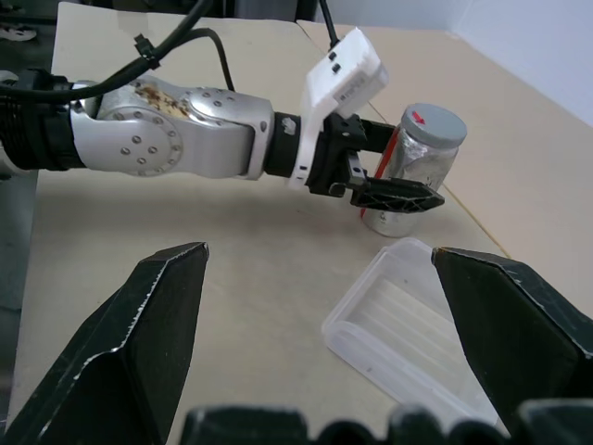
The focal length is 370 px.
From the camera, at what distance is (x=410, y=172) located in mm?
286

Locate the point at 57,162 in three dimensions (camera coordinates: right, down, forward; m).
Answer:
(-0.156, -0.040, 0.242)

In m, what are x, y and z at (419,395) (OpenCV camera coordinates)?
(0.081, 0.109, 0.229)

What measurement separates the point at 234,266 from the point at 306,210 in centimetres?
9.2

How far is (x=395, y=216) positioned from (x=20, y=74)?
0.941ft

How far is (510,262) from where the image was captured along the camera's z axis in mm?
76

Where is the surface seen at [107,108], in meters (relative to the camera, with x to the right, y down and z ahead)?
(-0.114, -0.070, 0.224)

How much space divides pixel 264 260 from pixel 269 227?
3.5 cm

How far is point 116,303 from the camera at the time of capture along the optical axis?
6.4cm

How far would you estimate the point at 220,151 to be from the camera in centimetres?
25.0

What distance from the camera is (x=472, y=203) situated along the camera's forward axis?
393 millimetres

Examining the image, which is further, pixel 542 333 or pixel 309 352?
pixel 309 352

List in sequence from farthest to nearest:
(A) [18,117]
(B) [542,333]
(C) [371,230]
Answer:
1. (C) [371,230]
2. (A) [18,117]
3. (B) [542,333]

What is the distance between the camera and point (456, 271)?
0.299 feet

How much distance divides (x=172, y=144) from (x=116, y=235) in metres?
0.092

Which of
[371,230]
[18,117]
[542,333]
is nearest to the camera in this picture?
[542,333]

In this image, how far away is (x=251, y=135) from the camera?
251mm

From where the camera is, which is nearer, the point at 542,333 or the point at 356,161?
the point at 542,333

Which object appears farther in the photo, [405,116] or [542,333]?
[405,116]

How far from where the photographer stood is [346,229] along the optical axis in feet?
1.082

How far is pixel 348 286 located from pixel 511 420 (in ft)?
0.707

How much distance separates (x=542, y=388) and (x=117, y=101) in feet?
0.801

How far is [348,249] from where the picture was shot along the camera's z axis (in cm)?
31.3
